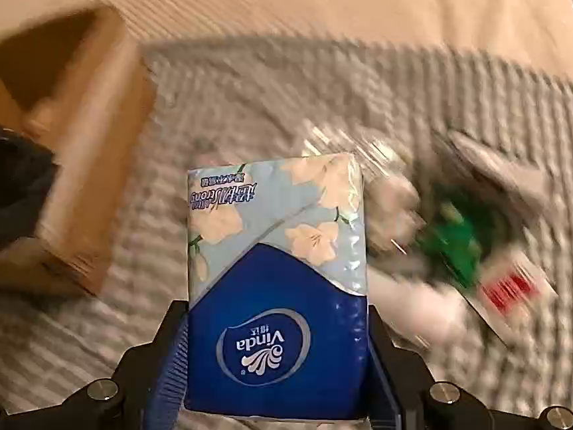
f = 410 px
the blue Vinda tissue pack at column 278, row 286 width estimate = 4.8 centimeters
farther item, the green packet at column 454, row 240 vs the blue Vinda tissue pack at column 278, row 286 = The green packet
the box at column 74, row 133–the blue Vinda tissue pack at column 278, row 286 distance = 27.9 centimeters
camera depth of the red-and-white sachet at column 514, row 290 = 28.2 centimeters
